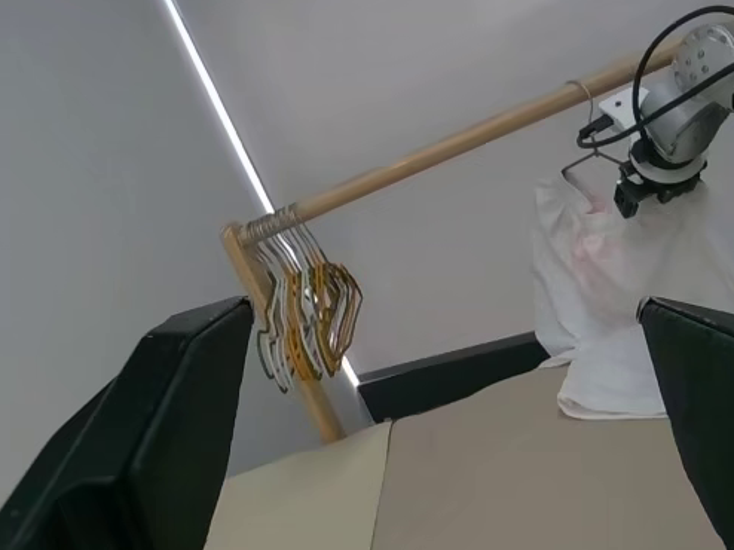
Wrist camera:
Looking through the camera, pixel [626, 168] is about 52.2 centimetres away.
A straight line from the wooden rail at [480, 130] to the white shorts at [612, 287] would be 24.2 centimetres long.
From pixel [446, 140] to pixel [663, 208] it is 25.9 centimetres.
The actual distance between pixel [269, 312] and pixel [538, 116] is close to 40.6 centimetres.
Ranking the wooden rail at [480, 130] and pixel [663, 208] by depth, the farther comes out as the wooden rail at [480, 130].
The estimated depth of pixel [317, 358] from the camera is 69.0 centimetres.
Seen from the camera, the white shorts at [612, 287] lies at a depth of 67.5 centimetres.
